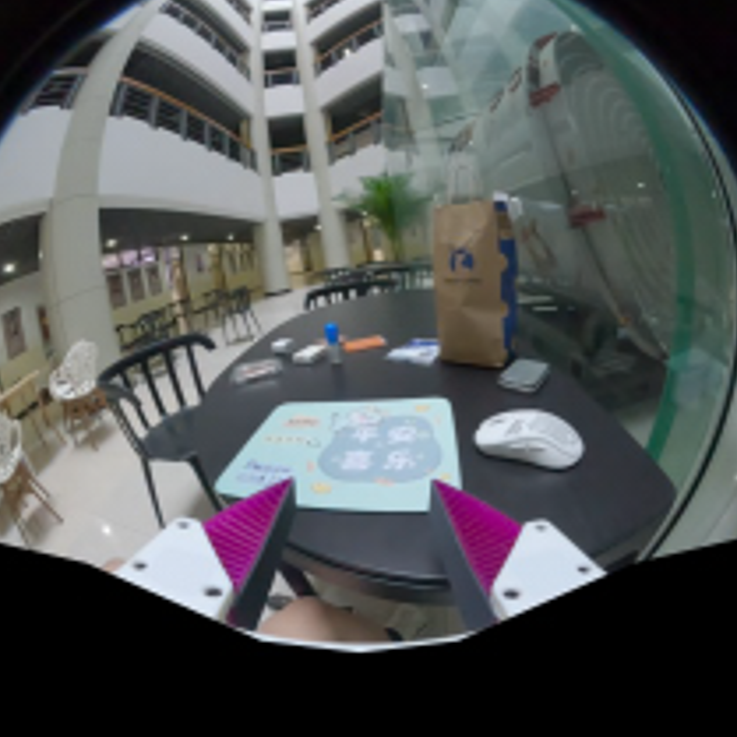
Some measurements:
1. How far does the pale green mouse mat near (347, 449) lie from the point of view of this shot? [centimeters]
Approximately 35.2 centimeters.
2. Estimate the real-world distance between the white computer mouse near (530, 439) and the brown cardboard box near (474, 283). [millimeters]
Approximately 295 millimeters.
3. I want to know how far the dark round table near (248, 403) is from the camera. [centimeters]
Approximately 51.0 centimeters.
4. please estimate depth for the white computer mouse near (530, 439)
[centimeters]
Approximately 26.7 centimeters.
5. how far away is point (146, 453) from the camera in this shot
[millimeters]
Approximately 901 millimeters.
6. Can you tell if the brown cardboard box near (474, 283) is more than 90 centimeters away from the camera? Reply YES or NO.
NO.
